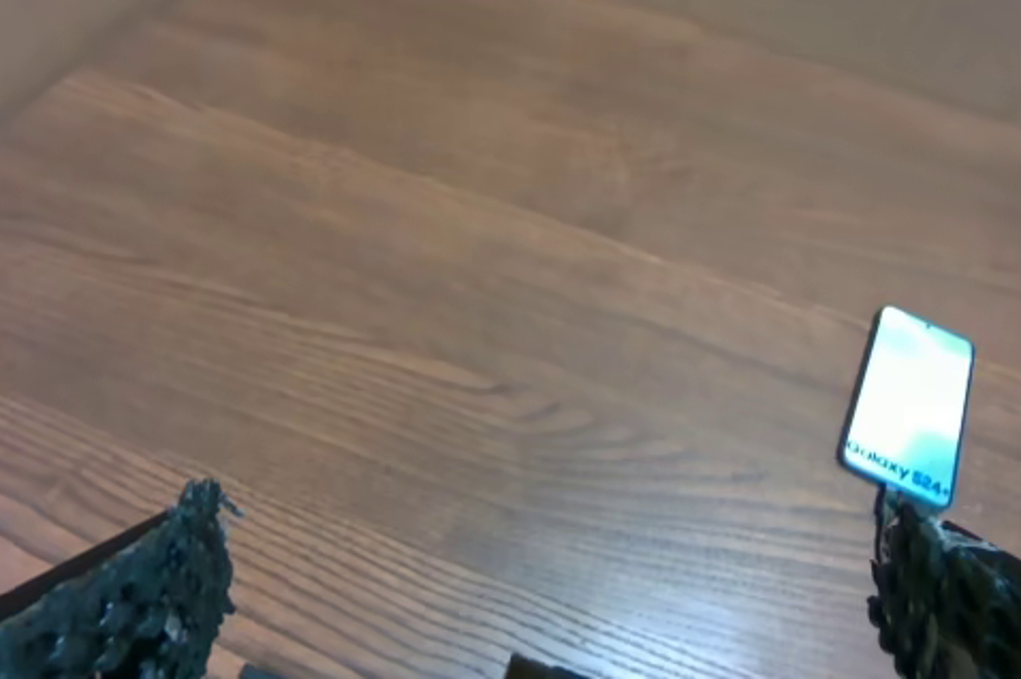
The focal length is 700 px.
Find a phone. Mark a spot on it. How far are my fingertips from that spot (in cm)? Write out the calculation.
Where the fingertips would meet: pixel (557, 541), depth ≈ 9.5 cm
Phone: pixel (910, 400), depth ≈ 50.0 cm
Forward = object depth - fingertip depth = 50.0 - 9.5 = 40.5 cm
Right of the fingertips ≈ 25.2 cm
Down from the fingertips ≈ 4.2 cm
Straight-line distance = √(forward² + right² + down²) = √(40.5² + 25.2² + 4.2²) = 47.9 cm
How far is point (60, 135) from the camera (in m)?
0.554
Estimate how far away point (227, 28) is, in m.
0.672
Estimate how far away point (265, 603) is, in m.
0.366
